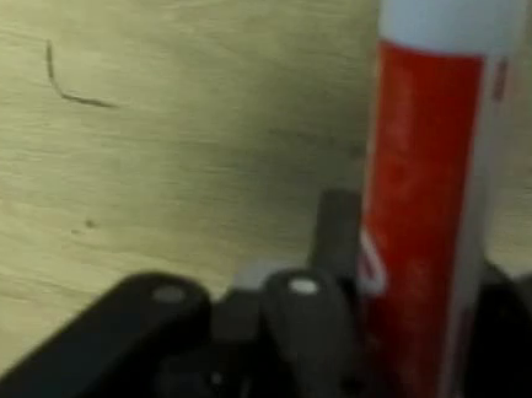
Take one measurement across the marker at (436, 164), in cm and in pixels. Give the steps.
Actual size ≈ 1.6 cm
Endpoints: (368, 152), (490, 174)
Size in the image = sqrt((490 - 368)^2 + (174 - 152)^2) = 124 px
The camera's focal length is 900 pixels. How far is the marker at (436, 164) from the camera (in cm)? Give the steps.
Depth = focal length * actual size / size in the image = 900 * 1.6 / 124 = 11.6 cm
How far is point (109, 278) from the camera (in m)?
0.441
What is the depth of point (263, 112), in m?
0.366
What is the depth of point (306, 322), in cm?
11.6
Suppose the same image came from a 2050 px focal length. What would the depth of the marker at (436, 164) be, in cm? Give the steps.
Depth = focal length * actual size / size in the image = 2050 * 1.6 / 124 = 26.5 cm
